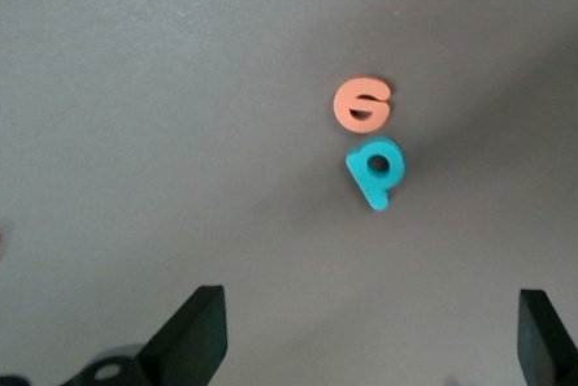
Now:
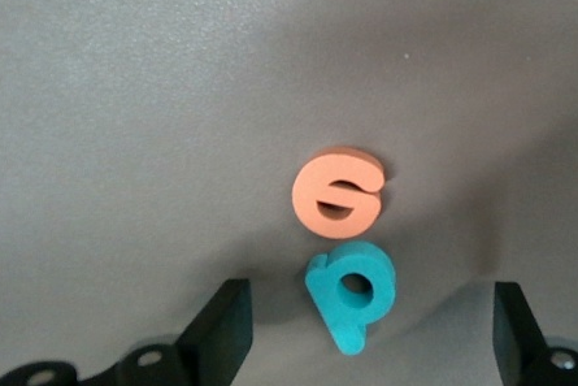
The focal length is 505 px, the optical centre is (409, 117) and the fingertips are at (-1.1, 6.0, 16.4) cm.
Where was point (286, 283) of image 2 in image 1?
[333, 167]
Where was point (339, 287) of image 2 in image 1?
[367, 165]
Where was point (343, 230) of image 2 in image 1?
[367, 127]
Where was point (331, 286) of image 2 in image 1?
[362, 164]
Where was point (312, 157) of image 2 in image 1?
[344, 82]
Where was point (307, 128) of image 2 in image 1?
[338, 64]
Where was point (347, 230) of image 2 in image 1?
[370, 126]
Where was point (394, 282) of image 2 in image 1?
[402, 160]
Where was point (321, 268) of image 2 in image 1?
[355, 153]
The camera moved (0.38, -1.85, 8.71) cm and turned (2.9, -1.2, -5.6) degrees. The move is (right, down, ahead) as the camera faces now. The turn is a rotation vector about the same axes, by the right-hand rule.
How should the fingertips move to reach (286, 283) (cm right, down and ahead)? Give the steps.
Same point in image 1: (333, 167)
Lens distortion: small
With the camera's turn undone = (333, 167) rotated by (-2.9, 1.2, 5.6) degrees = (338, 186)
Disparity in y = 186 - 283 = -97 px
Pixels from centre = 186 - 117 = 69 px
Depth = (focal length × move down - pixels from centre × move ahead) / disparity = (505 × (-1.85) - 69 × 8.71) / (-97) = (-934.25 - 600.99) / (-97) = -1535.24 / (-97) = 15.8 cm
Right of the camera = (x - centre x) × depth / focal length = (286 - 409) × 15.8 / 505 = -3.8 cm
Down from the camera = (y - centre y) × depth / focal length = (283 - 117) × 15.8 / 505 = 5.2 cm
From the fingertips = (right, down, depth) - fingertips = (-3.8, 5.2, 15.8) - (-1.1, 6.0, 16.4) = (-2.7, -0.8, -0.6) cm
Would the fingertips close on that exact spot? maybe
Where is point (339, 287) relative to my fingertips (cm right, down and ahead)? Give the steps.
Same point in image 1: (367, 165)
Lens distortion: small
With the camera's turn undone = (367, 165) rotated by (-2.9, 1.2, 5.6) degrees = (372, 187)
Disparity in y = 187 - 287 = -100 px
Pixels from centre = 187 - 117 = 70 px
Depth = (focal length × move down - pixels from centre × move ahead) / disparity = (505 × (-1.85) - 70 × 8.71) / (-100) = (-934.25 - 609.7) / (-100) = -1543.95 / (-100) = 15.4 cm
Right of the camera = (x - centre x) × depth / focal length = (339 - 409) × 15.4 / 505 = -2.1 cm
Down from the camera = (y - centre y) × depth / focal length = (287 - 117) × 15.4 / 505 = 5.2 cm
From the fingertips = (right, down, depth) - fingertips = (-2.1, 5.2, 15.4) - (-1.1, 6.0, 16.4) = (-1.0, -0.8, -1.0) cm
Would the fingertips close on that exact spot? yes
